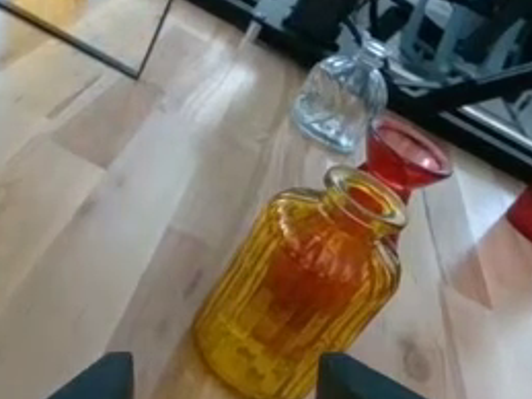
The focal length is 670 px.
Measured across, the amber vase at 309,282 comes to 6 centimetres.
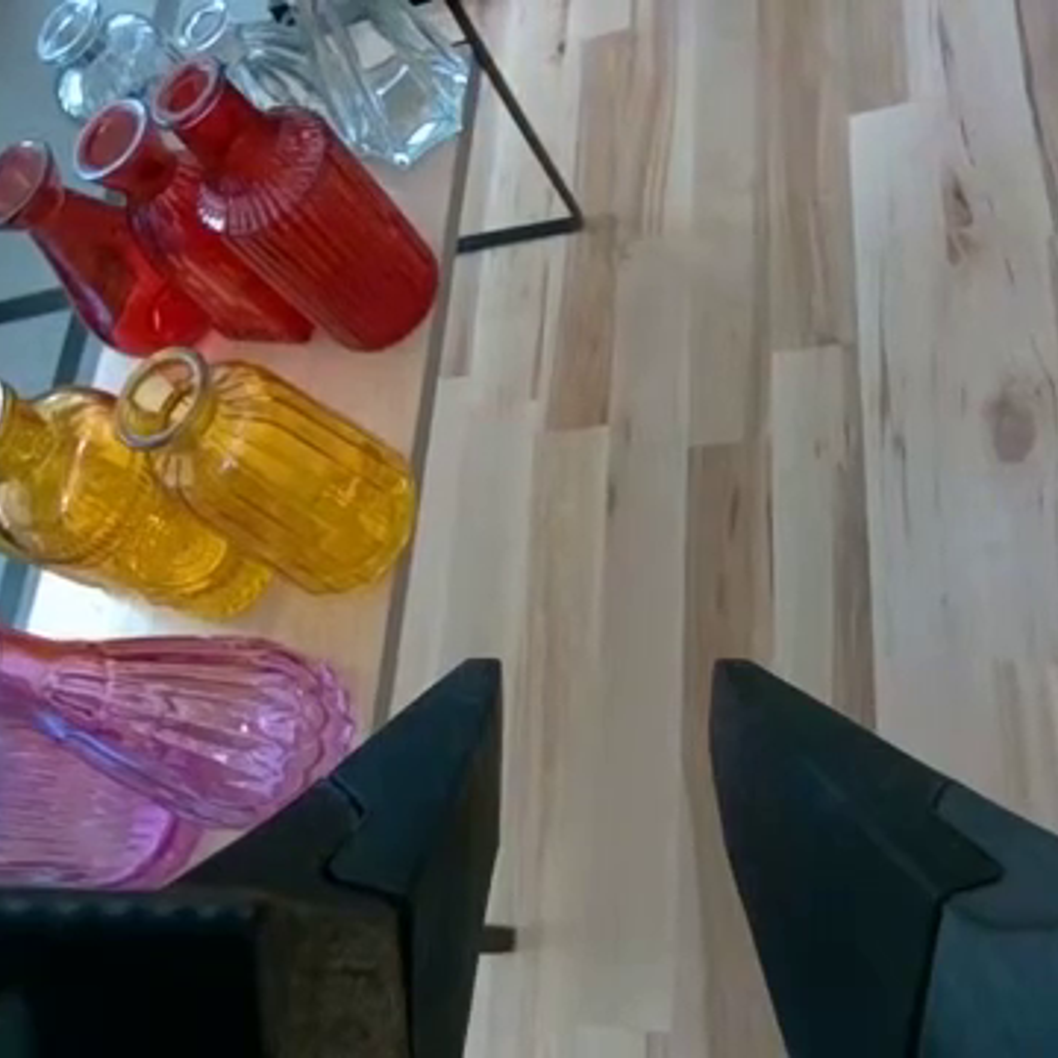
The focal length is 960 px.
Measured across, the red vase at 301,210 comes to 5 centimetres.
